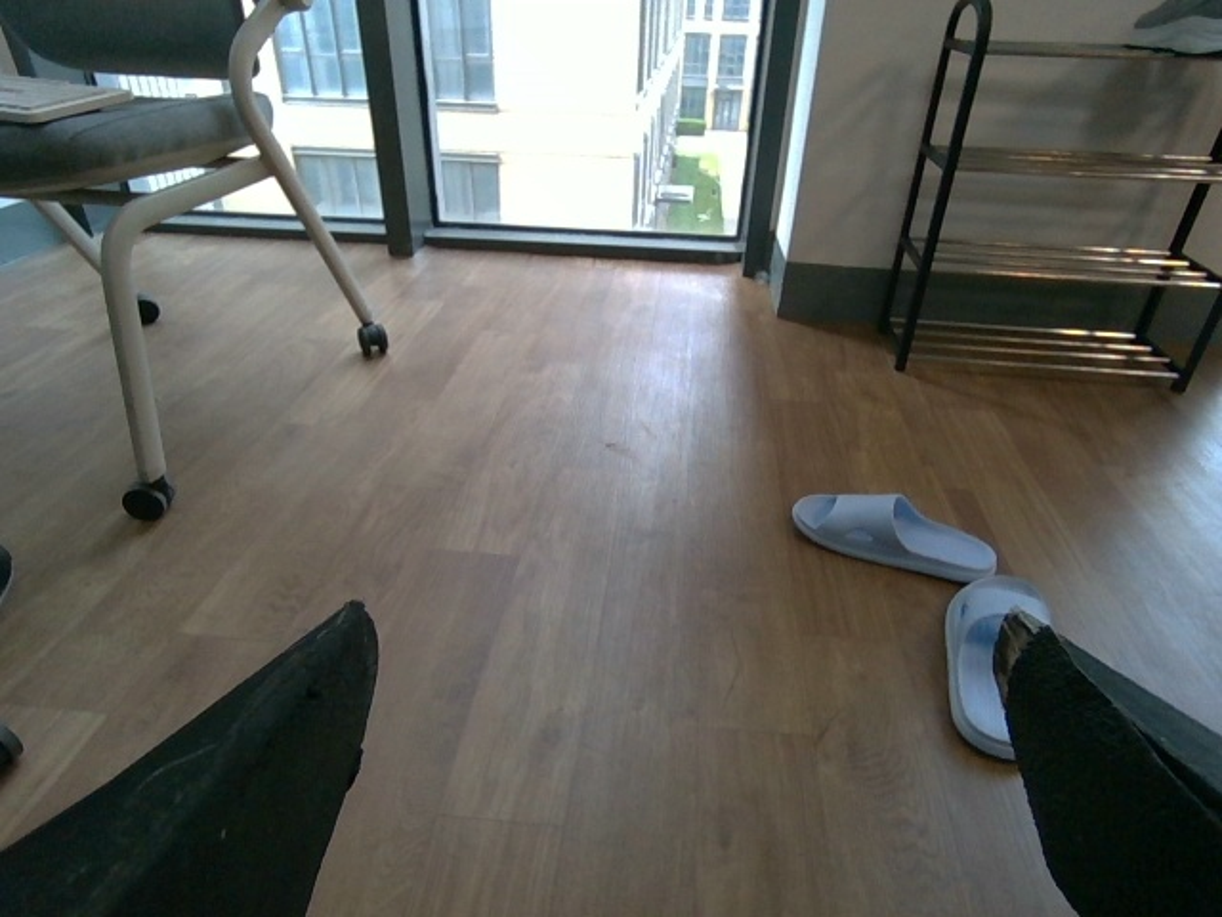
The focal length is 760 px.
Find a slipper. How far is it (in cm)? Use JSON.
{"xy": [867, 526], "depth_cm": 87.7}
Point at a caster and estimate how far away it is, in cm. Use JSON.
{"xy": [146, 501], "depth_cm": 91.1}
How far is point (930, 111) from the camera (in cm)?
127.3
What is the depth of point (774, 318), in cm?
146.1
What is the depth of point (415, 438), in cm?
108.8
